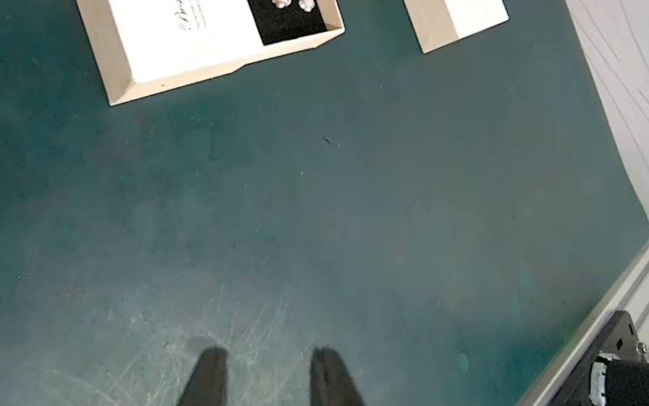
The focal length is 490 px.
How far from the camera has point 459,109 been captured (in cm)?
42.5

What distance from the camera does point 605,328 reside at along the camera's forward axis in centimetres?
52.5

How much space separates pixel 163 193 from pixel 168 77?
2.30 inches

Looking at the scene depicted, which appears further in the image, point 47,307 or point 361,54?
point 361,54

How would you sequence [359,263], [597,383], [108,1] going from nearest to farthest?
[108,1] < [359,263] < [597,383]

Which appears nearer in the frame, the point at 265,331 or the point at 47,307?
the point at 47,307

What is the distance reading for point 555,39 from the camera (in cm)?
57.3

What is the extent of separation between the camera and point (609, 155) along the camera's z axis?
617mm

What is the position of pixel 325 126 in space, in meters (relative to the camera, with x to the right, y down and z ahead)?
(0.000, -0.049, 0.319)

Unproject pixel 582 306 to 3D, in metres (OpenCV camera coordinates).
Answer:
(0.239, 0.084, 0.513)

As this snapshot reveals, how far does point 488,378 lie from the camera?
0.402 metres

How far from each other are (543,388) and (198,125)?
35.3cm

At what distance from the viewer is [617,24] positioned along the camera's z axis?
0.634 metres

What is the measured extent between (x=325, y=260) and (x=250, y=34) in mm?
136

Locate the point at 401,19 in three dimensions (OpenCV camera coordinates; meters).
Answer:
(0.062, -0.142, 0.388)

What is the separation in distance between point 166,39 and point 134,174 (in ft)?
0.211

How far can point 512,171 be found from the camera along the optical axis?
46.6cm

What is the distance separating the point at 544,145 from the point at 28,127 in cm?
47.1

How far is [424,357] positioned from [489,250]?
11.2 cm

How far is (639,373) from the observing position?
465 mm

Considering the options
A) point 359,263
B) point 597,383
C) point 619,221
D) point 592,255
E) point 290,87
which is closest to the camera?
point 290,87

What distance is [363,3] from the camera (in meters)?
0.358

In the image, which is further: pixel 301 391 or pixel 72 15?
pixel 301 391
